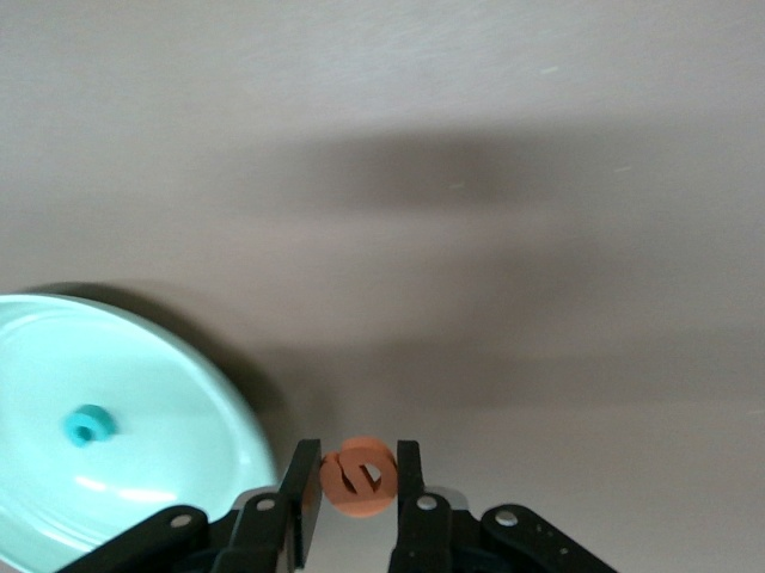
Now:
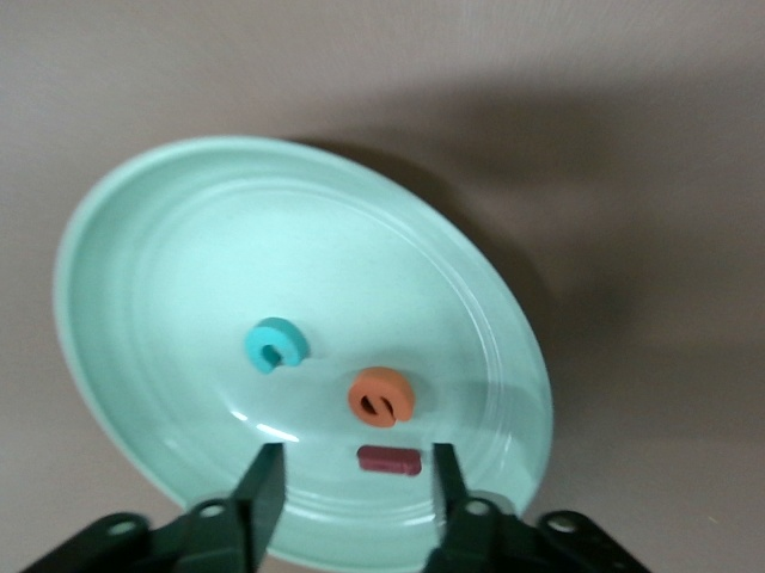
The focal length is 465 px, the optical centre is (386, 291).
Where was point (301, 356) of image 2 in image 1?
[109, 433]
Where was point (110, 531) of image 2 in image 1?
on the gripper
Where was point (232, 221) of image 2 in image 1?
[50, 337]
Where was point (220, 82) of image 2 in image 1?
[38, 244]
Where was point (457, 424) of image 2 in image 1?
[228, 479]
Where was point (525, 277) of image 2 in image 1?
[261, 377]
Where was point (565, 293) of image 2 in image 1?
[288, 387]
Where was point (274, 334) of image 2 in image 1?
[85, 418]
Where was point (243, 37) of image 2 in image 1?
[53, 219]
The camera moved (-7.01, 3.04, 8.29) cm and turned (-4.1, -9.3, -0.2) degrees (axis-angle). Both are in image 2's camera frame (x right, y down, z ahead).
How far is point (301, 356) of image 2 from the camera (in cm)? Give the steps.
Same point in image 1: (109, 433)
Lens distortion: small
Corrected for the turn = (109, 433) rotated by (4.1, 9.3, 0.2) degrees = (206, 387)
Parallax in x = 206 - 301 = -95 px
Pixels from centre = 206 - 386 = -180 px
Depth = (focal length · move right - pixels from centre · move ahead) / parallax = (465 · (-7.01) - (-180) · 8.29) / (-95) = (-3259.65 - (-1492.2)) / (-95) = -1767.45 / (-95) = 18.6 cm
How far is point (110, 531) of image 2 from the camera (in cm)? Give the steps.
Same point in image 1: it moves with the camera, so can't triangulate
Depth by eye ≈ 10.3 cm
